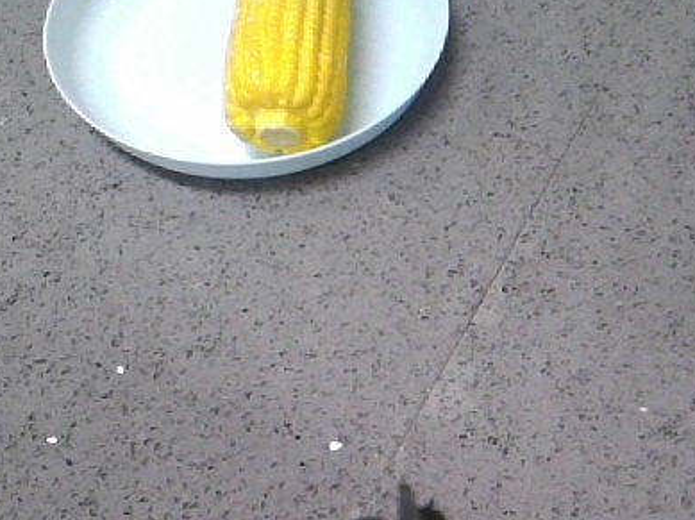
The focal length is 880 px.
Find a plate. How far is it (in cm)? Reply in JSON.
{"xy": [138, 15], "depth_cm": 43.1}
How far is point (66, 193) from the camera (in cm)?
37.9
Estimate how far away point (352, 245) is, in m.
0.364
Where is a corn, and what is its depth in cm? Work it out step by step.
Position in the image: (286, 63)
Endpoints: (231, 38), (347, 45)
Size in the image = √((347 − 231)² + (45 − 38)²) = 116 px
True size ≈ 4.8 cm
Distance = focal length × true size ÷ size in the image = 880 × 4.8 ÷ 116 = 36.4 cm
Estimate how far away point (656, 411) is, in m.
0.323
